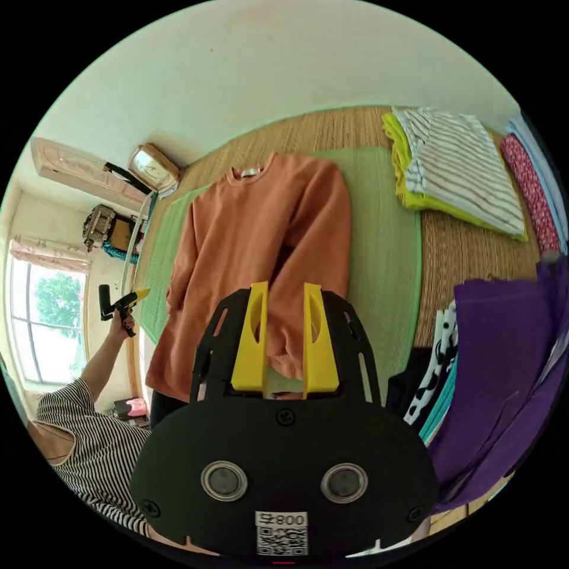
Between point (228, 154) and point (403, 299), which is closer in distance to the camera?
point (403, 299)

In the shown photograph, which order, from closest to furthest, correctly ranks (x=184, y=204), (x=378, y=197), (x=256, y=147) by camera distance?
(x=378, y=197)
(x=256, y=147)
(x=184, y=204)

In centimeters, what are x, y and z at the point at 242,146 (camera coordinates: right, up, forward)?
(-19.0, 60.4, 53.8)

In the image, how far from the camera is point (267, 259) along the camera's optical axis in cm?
34.7

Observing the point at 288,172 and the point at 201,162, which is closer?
the point at 288,172

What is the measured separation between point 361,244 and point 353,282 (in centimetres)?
7.8

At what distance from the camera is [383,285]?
0.273m

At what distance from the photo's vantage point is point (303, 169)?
351 millimetres

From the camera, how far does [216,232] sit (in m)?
0.470

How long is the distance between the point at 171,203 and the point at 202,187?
0.353 m

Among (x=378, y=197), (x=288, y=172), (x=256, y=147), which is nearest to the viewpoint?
(x=378, y=197)

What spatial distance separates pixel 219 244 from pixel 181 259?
0.695 feet

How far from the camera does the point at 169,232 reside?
719 millimetres

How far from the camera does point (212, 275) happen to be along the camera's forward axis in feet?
1.546

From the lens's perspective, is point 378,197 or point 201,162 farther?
point 201,162

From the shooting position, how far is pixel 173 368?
48.3cm

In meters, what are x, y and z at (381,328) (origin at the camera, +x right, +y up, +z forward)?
(0.166, -0.068, 0.262)

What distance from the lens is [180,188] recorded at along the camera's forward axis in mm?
765

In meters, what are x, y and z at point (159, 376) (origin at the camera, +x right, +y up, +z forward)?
(-0.477, -0.323, 0.461)

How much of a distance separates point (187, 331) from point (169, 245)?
48.4 centimetres

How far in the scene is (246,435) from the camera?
3.9 cm

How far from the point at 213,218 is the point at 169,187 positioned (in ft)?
2.474

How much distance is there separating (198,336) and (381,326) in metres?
0.485
